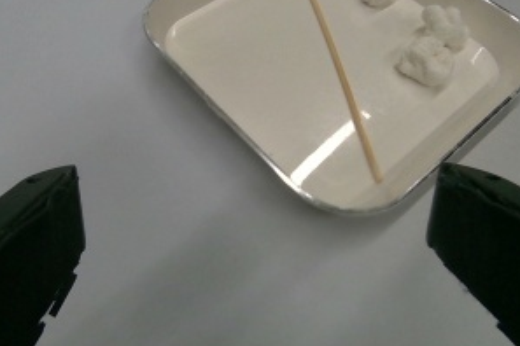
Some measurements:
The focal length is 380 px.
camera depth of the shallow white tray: 20.5 cm
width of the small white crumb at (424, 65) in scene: 2.2 cm
